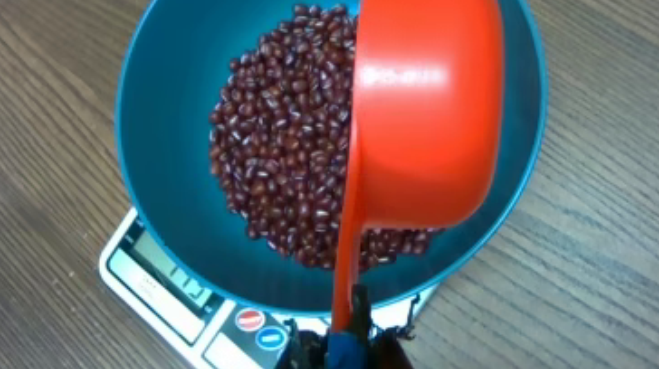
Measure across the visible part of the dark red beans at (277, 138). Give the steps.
Actual size ≈ 11.0 cm
Opposite edges: (269, 246), (287, 20)
Size in the image = √((287 - 269)² + (246 - 20)²) = 227 px
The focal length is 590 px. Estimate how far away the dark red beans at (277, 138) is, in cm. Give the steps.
Depth = focal length · actual size / size in the image = 590 · 11.0 / 227 = 28.6 cm
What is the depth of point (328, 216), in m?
0.259
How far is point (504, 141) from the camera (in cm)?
23.9
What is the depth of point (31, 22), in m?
0.377
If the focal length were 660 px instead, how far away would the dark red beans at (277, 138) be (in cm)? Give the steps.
Depth = focal length · actual size / size in the image = 660 · 11.0 / 227 = 32.0 cm
